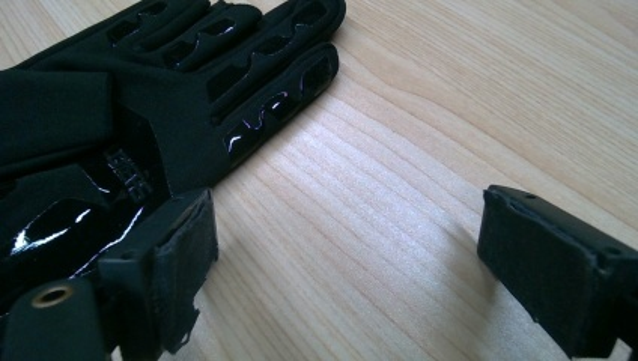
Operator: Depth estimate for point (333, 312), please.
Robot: Its depth is about 9 centimeters.
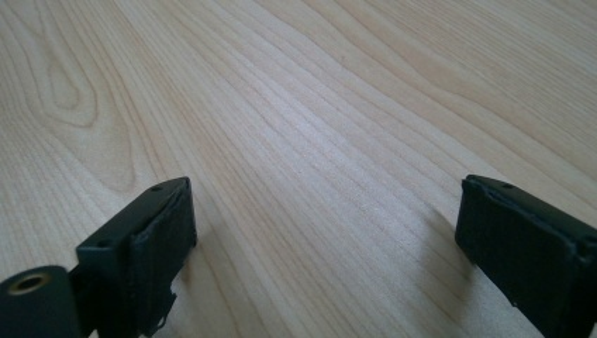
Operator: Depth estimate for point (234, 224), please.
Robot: Its depth is about 10 centimeters.
